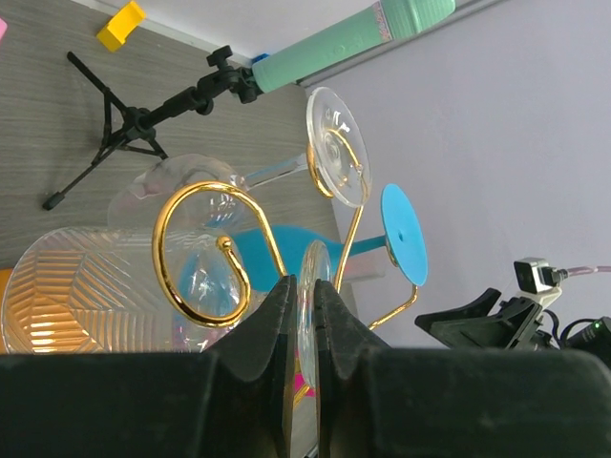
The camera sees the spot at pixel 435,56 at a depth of 86cm.
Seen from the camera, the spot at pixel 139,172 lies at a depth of 53cm.
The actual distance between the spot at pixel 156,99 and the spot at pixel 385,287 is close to 64cm.
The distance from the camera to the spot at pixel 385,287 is 97cm.
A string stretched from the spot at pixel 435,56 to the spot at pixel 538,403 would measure 94cm.
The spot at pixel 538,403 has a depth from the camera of 3cm.
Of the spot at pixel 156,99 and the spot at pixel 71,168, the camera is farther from the spot at pixel 156,99.
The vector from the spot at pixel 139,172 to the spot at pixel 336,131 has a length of 38cm.
